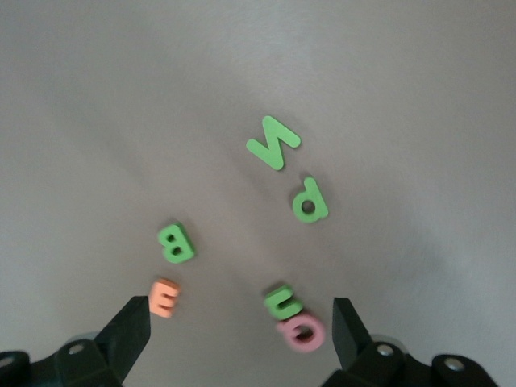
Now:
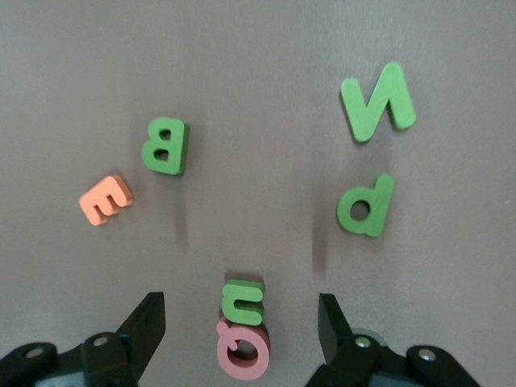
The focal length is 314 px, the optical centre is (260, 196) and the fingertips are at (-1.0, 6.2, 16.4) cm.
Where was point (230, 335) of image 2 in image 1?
[288, 328]
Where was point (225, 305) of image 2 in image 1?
[273, 312]
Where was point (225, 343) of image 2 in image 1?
[288, 335]
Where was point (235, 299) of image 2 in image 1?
[276, 304]
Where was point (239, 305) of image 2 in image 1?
[281, 306]
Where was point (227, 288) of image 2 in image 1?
[267, 301]
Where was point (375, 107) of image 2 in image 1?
[273, 146]
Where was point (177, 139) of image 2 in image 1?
[179, 236]
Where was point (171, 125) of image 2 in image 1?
[170, 230]
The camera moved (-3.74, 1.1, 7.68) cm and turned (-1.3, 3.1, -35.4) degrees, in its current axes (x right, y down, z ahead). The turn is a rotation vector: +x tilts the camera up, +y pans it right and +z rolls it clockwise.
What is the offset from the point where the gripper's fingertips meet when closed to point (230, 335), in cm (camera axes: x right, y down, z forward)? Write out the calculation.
Same point in image 1: (288, 328)
Lens distortion: small
Corrected for the turn = (288, 328) rotated by (1.3, -3.1, 35.4) degrees = (193, 307)
Parallax in x = 193 − 230 = -37 px
Pixels from centre = 193 − 260 = -67 px
Depth = (focal length × move right − pixels from centre × move ahead) / parallax = (314 × (-3.74) − (-67) × 7.68) / (-37) = (-1174.36 − (-514.56)) / (-37) = -659.8 / (-37) = 17.8 cm
Right of the camera = (x − centre x) × depth / focal length = (230 − 260) × 17.8 / 314 = -1.7 cm
Down from the camera = (y − centre y) × depth / focal length = (335 − 196) × 17.8 / 314 = 7.9 cm
From the fingertips = (right, down, depth) − fingertips = (-1.7, 7.9, 17.8) − (-1.0, 6.2, 16.4) = (-0.7, 1.7, 1.4) cm
Is that point where the fingertips would close? maybe
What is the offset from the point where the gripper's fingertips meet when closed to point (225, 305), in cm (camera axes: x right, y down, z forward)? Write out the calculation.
Same point in image 1: (273, 312)
Lens distortion: small
Corrected for the turn = (273, 312) rotated by (1.3, -3.1, 35.4) degrees = (190, 286)
Parallax in x = 190 − 225 = -35 px
Pixels from centre = 190 − 260 = -70 px
Depth = (focal length × move right − pixels from centre × move ahead) / parallax = (314 × (-3.74) − (-70) × 7.68) / (-35) = (-1174.36 − (-537.6)) / (-35) = -636.76 / (-35) = 18.2 cm
Right of the camera = (x − centre x) × depth / focal length = (225 − 260) × 18.2 / 314 = -2.0 cm
Down from the camera = (y − centre y) × depth / focal length = (305 − 196) × 18.2 / 314 = 6.3 cm
From the fingertips = (right, down, depth) − fingertips = (-2.0, 6.3, 18.2) − (-1.0, 6.2, 16.4) = (-1.0, 0.1, 1.8) cm
Is that point where the fingertips would close? no
